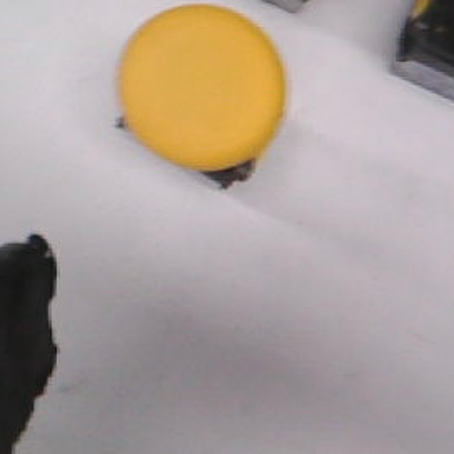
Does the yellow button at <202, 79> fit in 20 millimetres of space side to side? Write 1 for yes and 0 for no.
0

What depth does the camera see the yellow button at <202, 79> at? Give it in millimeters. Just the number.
182

